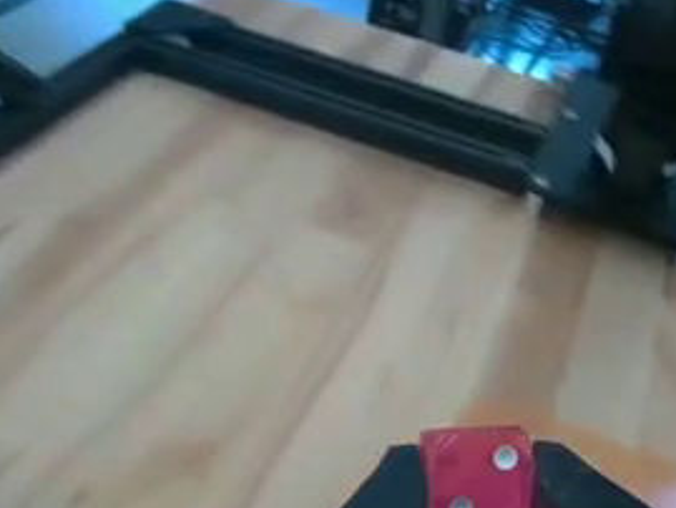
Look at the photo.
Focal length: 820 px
additional distance pixel (611, 247) beyond pixel (571, 391) (inches):
4
additional distance pixel (561, 56) beyond pixel (403, 426) (inches):
81
additional distance pixel (6, 111) beyond pixel (237, 298) (inches):
3
3D dist pixel (237, 298) to pixel (571, 391) (inches):
7
